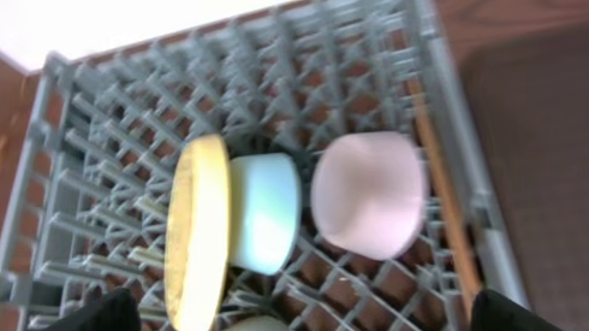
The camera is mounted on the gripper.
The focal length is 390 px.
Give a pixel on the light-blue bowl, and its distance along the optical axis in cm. (266, 212), 32.8 centimeters
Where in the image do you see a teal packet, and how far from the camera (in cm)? not visible
